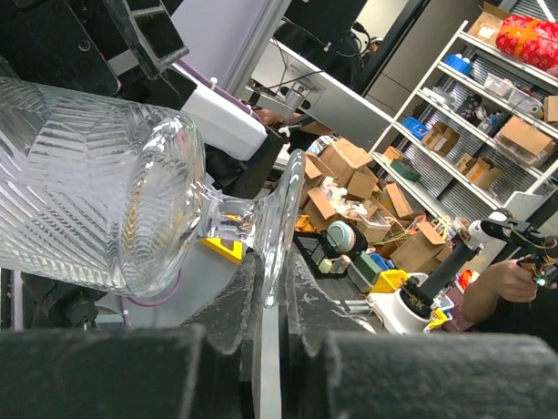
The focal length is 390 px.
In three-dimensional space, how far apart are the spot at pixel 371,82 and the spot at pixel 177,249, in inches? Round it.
183 inches

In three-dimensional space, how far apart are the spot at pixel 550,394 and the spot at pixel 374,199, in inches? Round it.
149 inches

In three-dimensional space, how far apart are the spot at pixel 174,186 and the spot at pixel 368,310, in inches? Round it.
37 inches

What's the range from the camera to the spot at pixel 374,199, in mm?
3707 millimetres

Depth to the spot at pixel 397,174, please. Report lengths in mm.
4070 millimetres

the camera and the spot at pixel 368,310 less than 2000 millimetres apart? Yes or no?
yes

